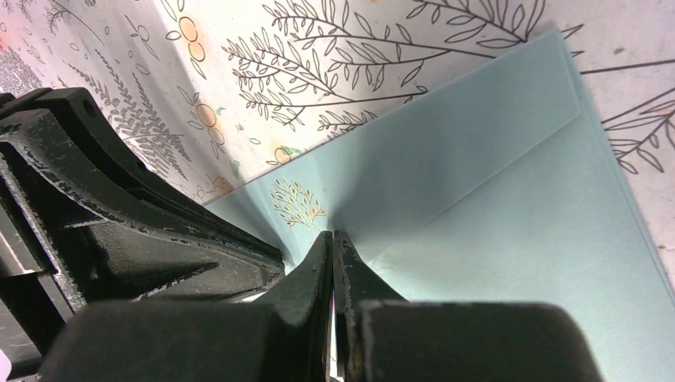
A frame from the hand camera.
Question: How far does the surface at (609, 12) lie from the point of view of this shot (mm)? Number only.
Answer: 67

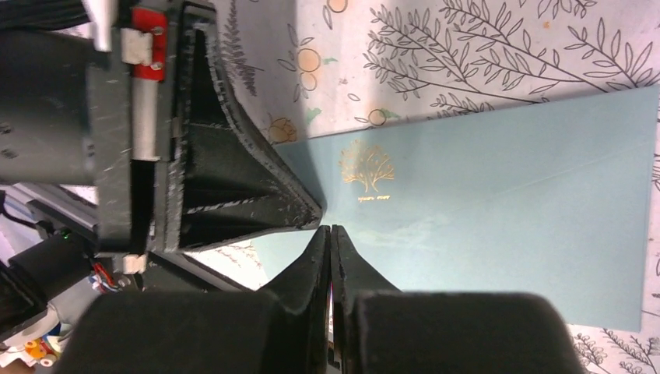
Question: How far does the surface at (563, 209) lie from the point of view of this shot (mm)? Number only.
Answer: 138

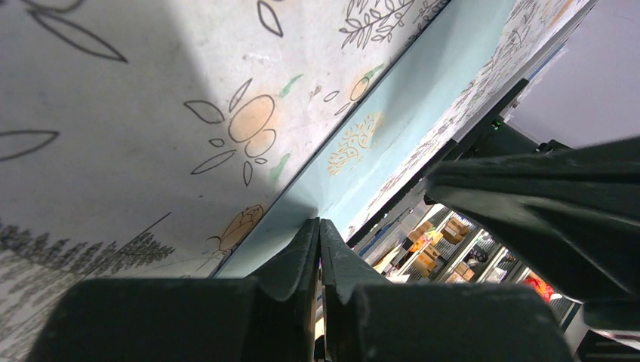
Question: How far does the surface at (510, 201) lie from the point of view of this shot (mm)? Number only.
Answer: 116

